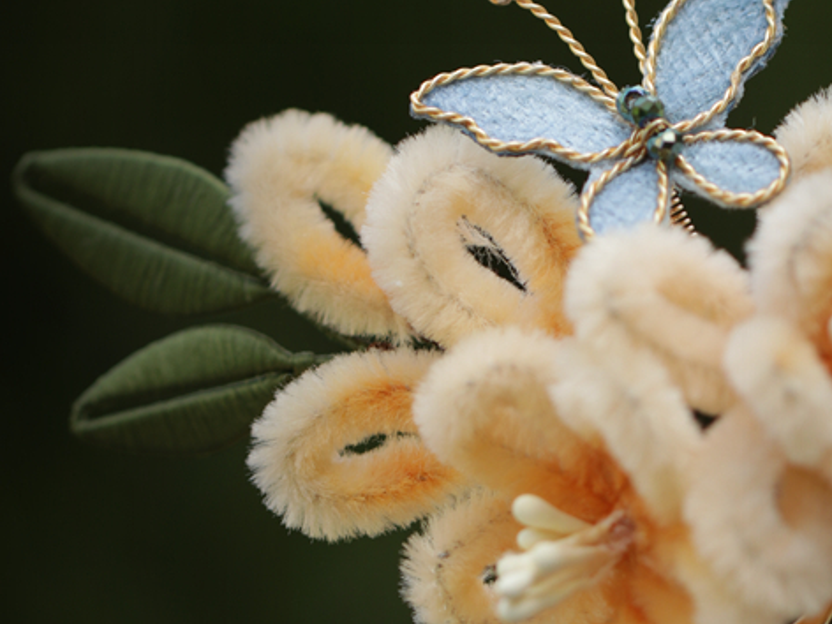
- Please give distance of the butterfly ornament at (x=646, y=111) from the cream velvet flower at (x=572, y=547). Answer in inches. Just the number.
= 1.4
